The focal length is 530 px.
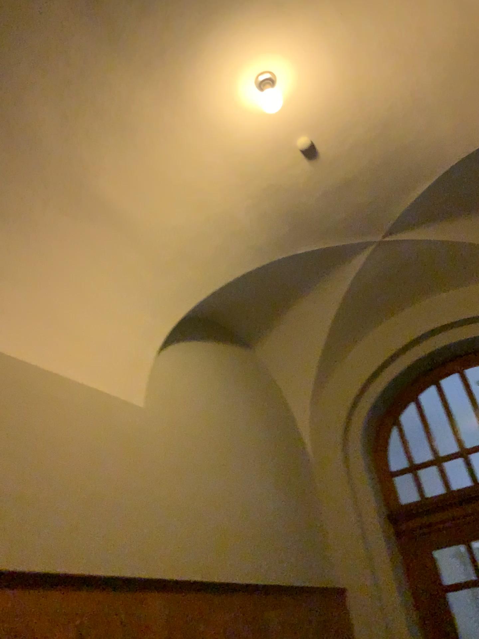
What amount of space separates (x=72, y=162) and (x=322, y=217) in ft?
6.69

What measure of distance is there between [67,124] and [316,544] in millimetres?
4113

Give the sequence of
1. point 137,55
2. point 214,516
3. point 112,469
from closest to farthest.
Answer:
1. point 137,55
2. point 112,469
3. point 214,516

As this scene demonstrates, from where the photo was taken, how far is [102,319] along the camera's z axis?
3580 millimetres

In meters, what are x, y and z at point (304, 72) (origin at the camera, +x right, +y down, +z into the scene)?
(0.40, -1.47, 3.27)

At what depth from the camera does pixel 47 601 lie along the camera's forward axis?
2475 millimetres

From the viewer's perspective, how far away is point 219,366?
16.4ft

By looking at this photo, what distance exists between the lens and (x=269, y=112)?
348 cm

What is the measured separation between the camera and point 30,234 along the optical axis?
3137 mm

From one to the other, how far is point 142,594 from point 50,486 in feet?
2.70

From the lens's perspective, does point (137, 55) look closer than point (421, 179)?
Yes

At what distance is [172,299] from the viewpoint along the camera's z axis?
4.10 m

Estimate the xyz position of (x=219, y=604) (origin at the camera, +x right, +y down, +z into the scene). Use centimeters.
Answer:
(-12, 191, 351)

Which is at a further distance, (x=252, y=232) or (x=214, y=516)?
(x=252, y=232)

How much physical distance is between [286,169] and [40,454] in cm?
252

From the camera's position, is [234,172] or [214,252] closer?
[234,172]

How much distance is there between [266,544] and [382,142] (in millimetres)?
3223

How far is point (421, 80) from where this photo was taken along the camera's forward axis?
10.6 feet

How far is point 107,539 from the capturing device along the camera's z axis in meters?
2.96

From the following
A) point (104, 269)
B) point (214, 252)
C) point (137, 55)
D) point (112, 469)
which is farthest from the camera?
point (214, 252)

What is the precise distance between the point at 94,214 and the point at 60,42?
1.00m

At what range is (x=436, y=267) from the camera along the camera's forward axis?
491cm

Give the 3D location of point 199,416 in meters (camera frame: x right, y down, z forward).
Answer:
(-0.31, 0.84, 4.31)
